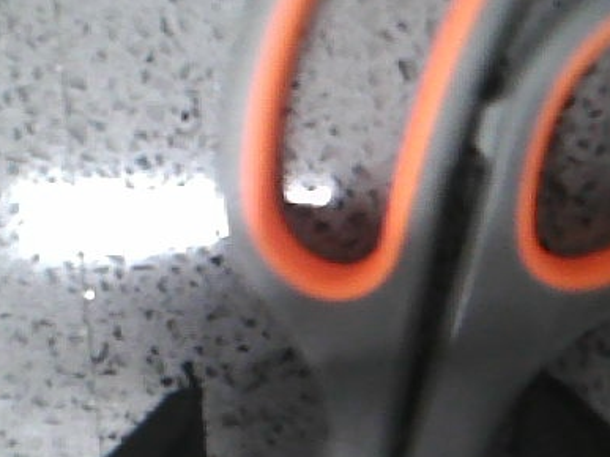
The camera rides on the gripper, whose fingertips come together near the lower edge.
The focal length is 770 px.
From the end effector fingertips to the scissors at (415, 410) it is 1cm.
